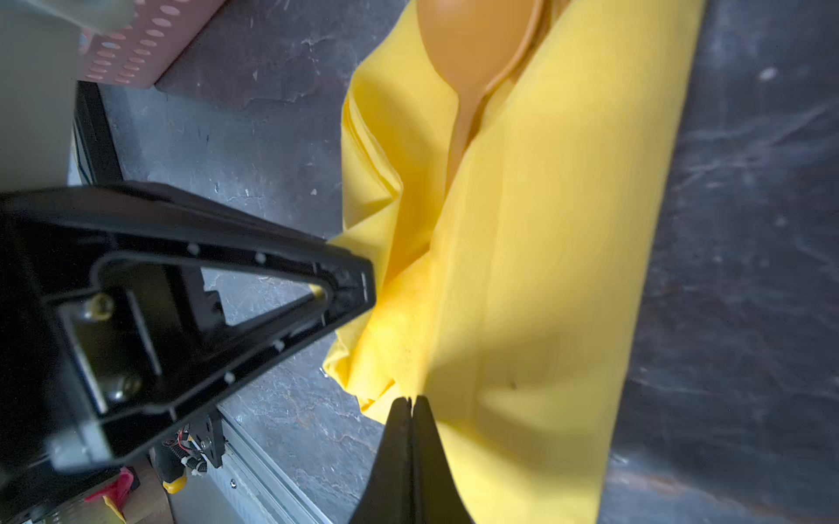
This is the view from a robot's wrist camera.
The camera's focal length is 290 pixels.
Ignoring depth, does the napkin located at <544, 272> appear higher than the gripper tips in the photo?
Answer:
Yes.
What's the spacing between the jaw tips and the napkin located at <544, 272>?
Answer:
About 2.4 in.
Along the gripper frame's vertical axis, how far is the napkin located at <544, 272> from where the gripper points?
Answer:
Up: 1.8 in.
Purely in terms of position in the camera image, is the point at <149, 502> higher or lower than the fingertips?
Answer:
Lower.
